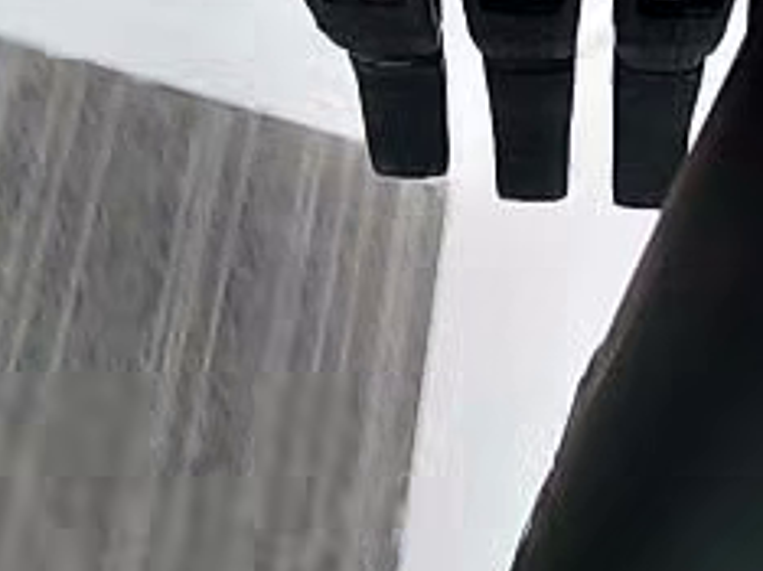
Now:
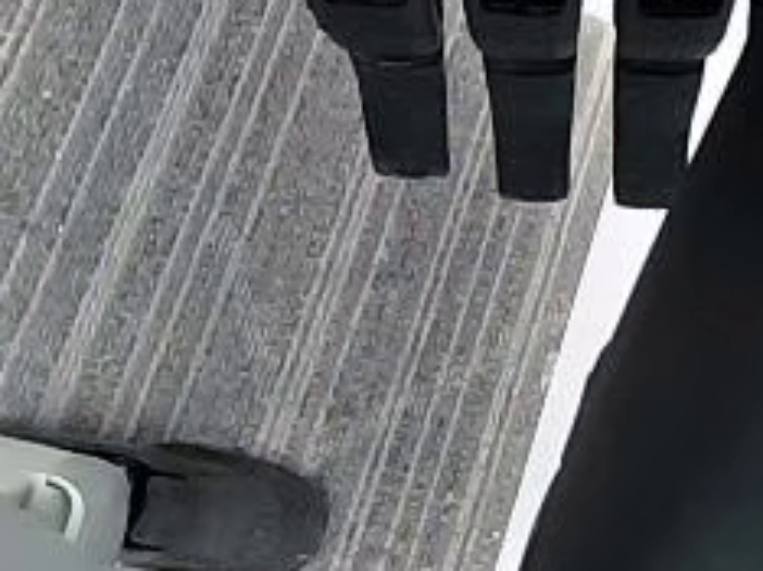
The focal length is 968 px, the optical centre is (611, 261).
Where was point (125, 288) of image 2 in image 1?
out of view
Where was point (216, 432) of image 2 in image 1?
out of view
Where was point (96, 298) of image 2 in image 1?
out of view
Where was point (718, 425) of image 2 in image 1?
on the gripper
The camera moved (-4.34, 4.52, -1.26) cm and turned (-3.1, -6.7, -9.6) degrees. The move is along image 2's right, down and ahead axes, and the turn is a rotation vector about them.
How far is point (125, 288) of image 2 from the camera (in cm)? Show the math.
In image 1: out of view, so can't triangulate
Estimated depth ≈ 55.6 cm
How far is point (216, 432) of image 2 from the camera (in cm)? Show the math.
In image 1: out of view, so can't triangulate
Estimated depth ≈ 56.7 cm
